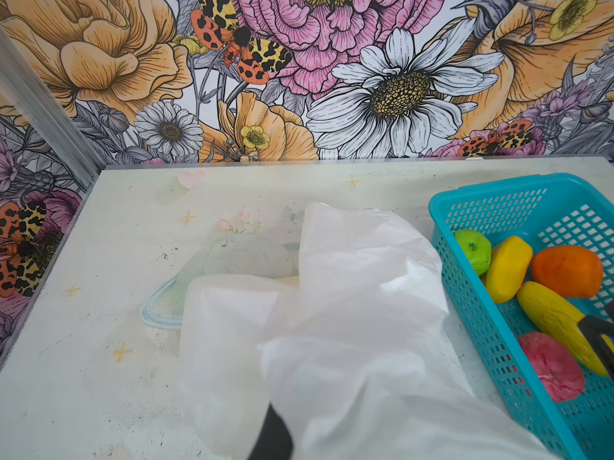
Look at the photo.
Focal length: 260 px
Of point 527,111 and point 605,411, which sits deeper in the scene? Reply in plain English.
=> Looks like point 527,111.
Guess how far point 0,32 is from the lens. Reply in plain English.
=> Roughly 351 millimetres.
What's the z-distance of point 426,149 from the camera? Reply in plain English.
=> About 589 millimetres.
How far away from the viewer does point 470,115 sit? Reply in plain English.
=> Estimated at 526 millimetres.
please estimate depth for point 429,165
Reply in plain English.
=> Around 570 millimetres.
Roughly how far is point 551,199 from point 605,411 in the actual scene? Reply in plain English.
=> I'd say 272 millimetres.
Give me the range from the camera to point 551,199. Reply in plain English.
=> Depth: 428 millimetres.
